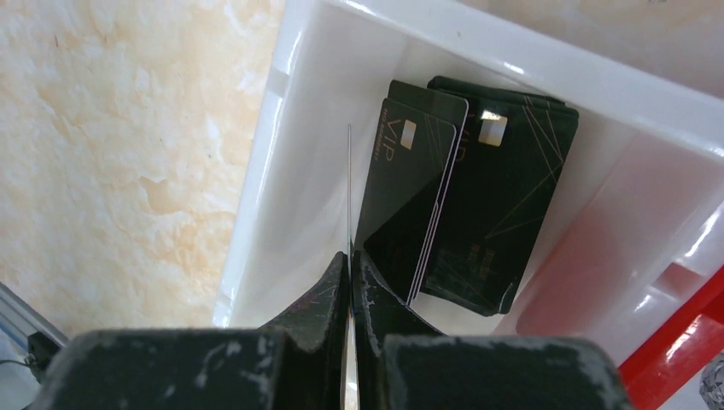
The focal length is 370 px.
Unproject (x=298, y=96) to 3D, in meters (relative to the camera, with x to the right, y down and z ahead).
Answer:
(-0.019, -0.033, 0.110)

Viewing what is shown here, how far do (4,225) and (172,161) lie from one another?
289mm

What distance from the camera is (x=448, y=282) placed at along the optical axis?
0.17 meters

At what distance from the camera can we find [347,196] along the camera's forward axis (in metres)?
0.18

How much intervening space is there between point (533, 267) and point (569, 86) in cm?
9.8

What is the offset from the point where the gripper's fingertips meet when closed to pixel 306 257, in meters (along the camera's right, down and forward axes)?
(-0.023, 0.004, 0.029)

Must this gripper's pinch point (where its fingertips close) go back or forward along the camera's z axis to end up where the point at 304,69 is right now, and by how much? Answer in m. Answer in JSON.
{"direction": "back", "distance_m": 0.043}

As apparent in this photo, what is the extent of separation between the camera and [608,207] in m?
0.13

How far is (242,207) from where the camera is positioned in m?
0.13

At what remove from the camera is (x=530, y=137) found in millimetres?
135

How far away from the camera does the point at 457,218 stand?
15.5 centimetres

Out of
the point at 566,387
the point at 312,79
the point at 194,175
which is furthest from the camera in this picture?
the point at 194,175

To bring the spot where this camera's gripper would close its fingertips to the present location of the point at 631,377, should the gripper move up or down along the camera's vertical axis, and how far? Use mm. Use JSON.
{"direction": "down", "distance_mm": 22}

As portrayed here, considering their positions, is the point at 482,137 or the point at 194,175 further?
the point at 194,175

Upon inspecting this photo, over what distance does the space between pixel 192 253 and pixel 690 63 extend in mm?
292

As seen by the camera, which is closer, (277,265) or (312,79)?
(312,79)

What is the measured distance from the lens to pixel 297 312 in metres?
0.09

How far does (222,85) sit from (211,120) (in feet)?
0.08

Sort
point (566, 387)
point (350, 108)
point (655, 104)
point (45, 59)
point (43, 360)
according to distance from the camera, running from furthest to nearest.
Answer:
point (43, 360), point (45, 59), point (350, 108), point (655, 104), point (566, 387)

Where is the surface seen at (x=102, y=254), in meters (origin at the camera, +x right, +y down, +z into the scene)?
(-0.232, 0.042, 0.325)

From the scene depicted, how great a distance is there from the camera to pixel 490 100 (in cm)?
13.8

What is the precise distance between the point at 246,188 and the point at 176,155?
0.15 meters

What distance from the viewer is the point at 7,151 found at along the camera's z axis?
0.34 m

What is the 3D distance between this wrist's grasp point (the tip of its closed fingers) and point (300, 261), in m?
0.04

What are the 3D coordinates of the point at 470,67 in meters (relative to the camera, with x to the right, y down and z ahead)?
(0.045, -0.058, 0.153)

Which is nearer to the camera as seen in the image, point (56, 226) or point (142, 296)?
point (142, 296)

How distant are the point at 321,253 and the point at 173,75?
0.490 ft
